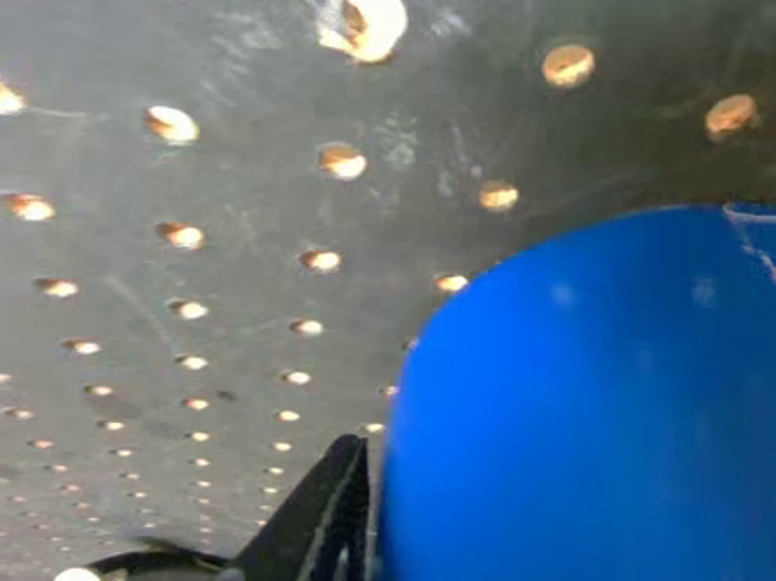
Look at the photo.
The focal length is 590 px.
Q: Does the right side of the frame lie nearer to the tape roll seen at (x=701, y=403) than the left side does?
A: Yes
Q: For a person standing where the camera is and facing the same way, which hand, right or left, is farther from the tape roll seen at (x=701, y=403)?
A: Left
